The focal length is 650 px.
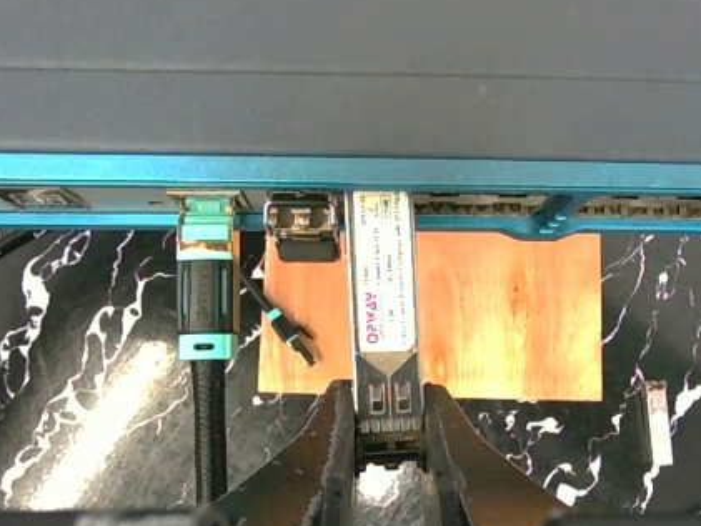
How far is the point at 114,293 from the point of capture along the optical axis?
430mm

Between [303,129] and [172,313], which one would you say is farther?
[172,313]

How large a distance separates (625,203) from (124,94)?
4.06 inches

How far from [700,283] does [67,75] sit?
0.434m

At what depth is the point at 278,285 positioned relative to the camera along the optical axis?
42.0 centimetres

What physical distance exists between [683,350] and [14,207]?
41.7cm

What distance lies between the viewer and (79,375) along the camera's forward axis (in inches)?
16.54

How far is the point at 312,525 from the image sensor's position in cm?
7.1

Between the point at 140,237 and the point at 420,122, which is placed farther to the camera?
the point at 140,237

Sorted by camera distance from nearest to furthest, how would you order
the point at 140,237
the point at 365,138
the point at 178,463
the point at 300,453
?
the point at 300,453 < the point at 365,138 < the point at 178,463 < the point at 140,237

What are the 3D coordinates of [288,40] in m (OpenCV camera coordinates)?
(-0.011, -0.040, 0.124)

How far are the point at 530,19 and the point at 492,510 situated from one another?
0.092m

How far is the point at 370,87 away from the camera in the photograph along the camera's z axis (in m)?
0.122

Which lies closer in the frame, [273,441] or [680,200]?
[680,200]

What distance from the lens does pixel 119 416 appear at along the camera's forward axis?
416 millimetres

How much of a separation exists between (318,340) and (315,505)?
334mm

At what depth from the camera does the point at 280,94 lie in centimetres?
12.2

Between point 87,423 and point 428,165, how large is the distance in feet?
1.199

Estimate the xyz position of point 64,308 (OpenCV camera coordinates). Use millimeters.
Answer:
(-182, 30, 428)

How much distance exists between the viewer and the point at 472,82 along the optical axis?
0.122m

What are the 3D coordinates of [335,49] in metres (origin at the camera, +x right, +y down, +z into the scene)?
(-0.003, -0.039, 0.123)

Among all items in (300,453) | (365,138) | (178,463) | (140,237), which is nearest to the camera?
(300,453)

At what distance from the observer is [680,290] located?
436mm
